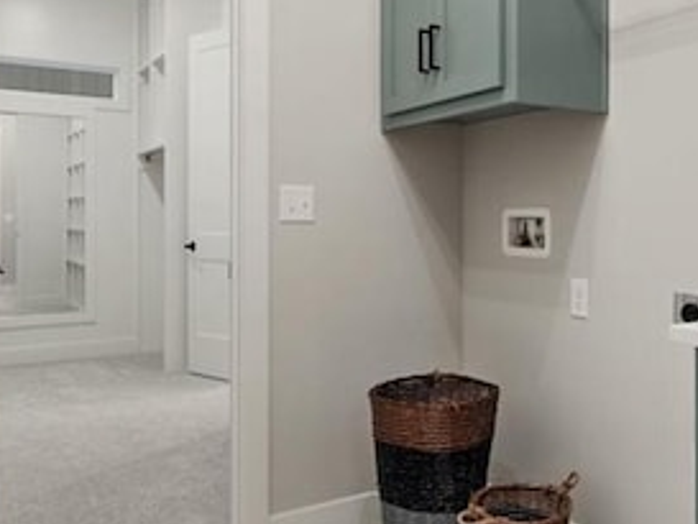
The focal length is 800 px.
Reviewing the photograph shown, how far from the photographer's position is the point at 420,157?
286cm

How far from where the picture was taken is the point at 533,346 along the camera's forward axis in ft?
8.49

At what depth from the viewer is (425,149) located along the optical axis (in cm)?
286

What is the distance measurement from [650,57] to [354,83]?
1.05 metres

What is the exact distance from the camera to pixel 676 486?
2.04 meters

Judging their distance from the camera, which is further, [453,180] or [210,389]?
[210,389]

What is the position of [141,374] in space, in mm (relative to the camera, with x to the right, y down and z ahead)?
(-1386, 762, 5894)

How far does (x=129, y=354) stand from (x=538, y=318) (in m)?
4.87

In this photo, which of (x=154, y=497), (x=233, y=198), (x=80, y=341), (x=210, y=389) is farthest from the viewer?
(x=80, y=341)

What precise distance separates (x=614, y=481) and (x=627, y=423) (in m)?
0.18

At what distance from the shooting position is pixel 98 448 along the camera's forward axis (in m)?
4.02

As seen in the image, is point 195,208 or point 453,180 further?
point 195,208

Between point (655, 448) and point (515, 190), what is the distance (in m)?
0.94

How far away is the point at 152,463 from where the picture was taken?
3743mm

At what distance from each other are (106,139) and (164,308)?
1516 mm

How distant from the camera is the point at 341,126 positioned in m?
2.74

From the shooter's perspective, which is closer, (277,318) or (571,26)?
(571,26)

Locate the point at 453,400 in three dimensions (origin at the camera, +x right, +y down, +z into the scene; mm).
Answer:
(326, 414, 2433)

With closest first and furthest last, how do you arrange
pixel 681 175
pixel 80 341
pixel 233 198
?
pixel 681 175 < pixel 233 198 < pixel 80 341

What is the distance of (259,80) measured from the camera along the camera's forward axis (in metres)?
2.58

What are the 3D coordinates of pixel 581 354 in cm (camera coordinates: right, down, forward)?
(71, 28, 238)

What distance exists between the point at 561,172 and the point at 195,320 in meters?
3.82

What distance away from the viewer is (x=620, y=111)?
7.17 feet
